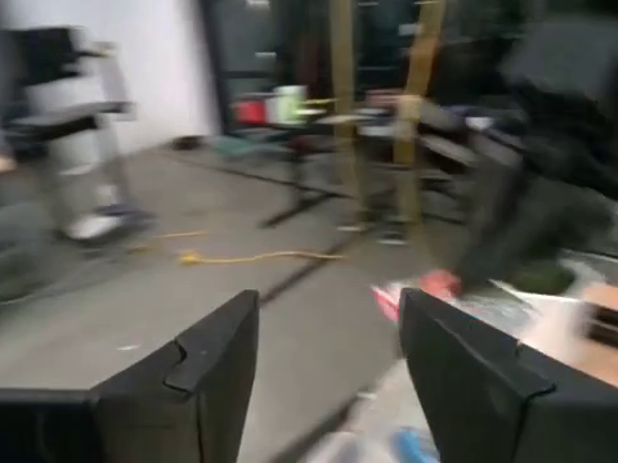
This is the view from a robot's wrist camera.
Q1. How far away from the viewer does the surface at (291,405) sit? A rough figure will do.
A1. 168 centimeters

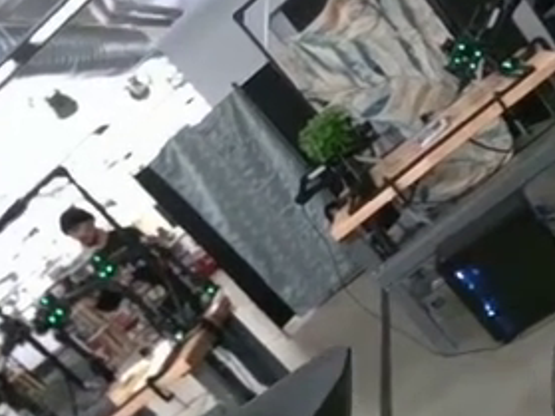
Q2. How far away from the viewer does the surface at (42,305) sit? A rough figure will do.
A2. 374 centimeters

